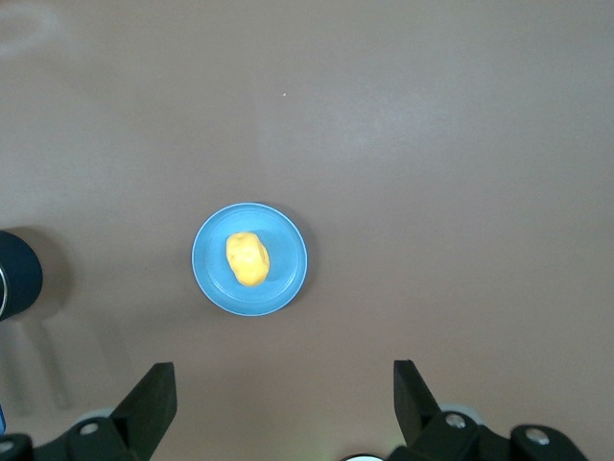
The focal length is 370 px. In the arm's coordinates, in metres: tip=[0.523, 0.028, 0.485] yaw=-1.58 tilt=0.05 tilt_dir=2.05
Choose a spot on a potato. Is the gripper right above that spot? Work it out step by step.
Potato: at (247, 260)
Where the gripper would land: (313, 227)
Offset right in the picture ~ -0.103 m
Offset up in the picture ~ -0.045 m
Picture right, in the arm's axes = (cos(yaw), sin(yaw)) = (cos(-1.58), sin(-1.58)) = (-0.009, -1.000)
Picture up, in the arm's axes = (-sin(yaw), cos(yaw)) = (1.000, -0.009)
Move = offset right * picture right + offset up * picture up = -0.103 * (-0.009, -1.000) + (-0.045) * (1.000, -0.009) = (-0.044, 0.103) m
Target = tip + move = (0.523, 0.028) + (-0.044, 0.103) = (0.479, 0.131) m
Length of the move = sqrt((-0.044)**2 + 0.103**2) = 0.112 m
Lined up (within 0.02 m)? 0.112 >= 0.02, so no
